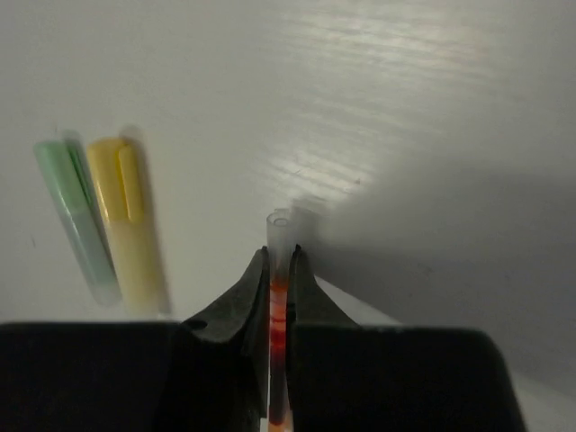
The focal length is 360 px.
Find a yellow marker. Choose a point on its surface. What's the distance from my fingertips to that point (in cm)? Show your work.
Where the fingertips would meet: pixel (282, 258), depth ≈ 14.9 cm
Yellow marker: pixel (112, 162), depth ≈ 17.4 cm
Forward = object depth − fingertip depth = 17.4 − 14.9 = 2.5 cm
Right of the fingertips ≈ -8.5 cm
Down from the fingertips ≈ -4.4 cm
Straight-line distance = √(forward² + right² + down²) = √(2.5² + (-8.5)² + (-4.4)²) = 9.9 cm
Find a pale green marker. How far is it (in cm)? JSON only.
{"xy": [57, 157], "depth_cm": 20.8}
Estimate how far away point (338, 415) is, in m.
0.029
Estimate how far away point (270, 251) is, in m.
0.138
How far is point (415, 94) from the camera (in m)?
0.098
